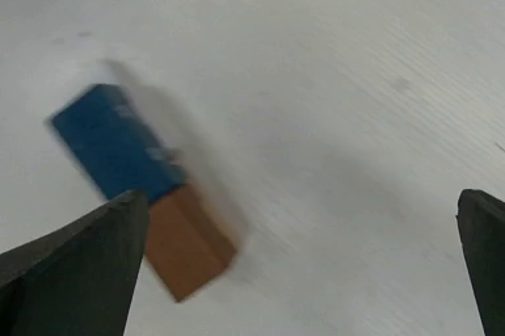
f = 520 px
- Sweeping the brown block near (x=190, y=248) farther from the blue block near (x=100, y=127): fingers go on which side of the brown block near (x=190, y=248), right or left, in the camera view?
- Left.
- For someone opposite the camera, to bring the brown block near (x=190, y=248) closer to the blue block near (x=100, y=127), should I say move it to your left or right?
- Right.
